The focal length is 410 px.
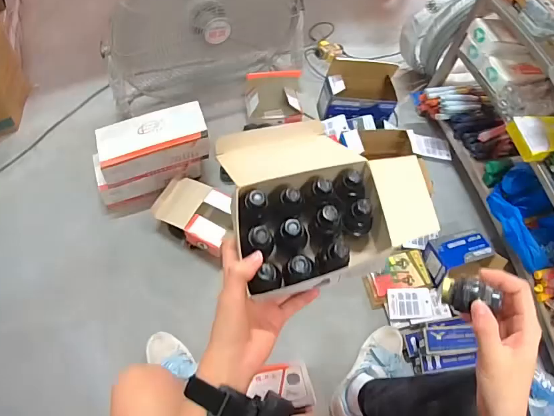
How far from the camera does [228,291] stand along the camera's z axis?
0.338 meters

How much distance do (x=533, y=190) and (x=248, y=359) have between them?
0.985 meters

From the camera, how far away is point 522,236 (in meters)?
0.948

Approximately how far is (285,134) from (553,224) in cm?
87.1

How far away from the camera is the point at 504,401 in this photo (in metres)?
0.256

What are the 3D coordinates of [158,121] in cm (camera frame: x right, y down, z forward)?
(-29.5, -22.1, 98.0)

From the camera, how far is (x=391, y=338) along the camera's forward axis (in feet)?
3.030

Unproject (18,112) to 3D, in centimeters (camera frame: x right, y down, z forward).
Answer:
(-88.1, -36.1, 117.4)

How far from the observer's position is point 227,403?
12.44 inches

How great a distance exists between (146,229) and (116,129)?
0.871 ft

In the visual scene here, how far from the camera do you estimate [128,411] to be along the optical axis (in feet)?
1.214

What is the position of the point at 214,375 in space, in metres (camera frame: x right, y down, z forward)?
(-0.057, 0.143, 0.331)

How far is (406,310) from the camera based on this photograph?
96.8cm

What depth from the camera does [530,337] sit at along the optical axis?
10.47 inches

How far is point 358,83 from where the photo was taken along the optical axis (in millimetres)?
1176
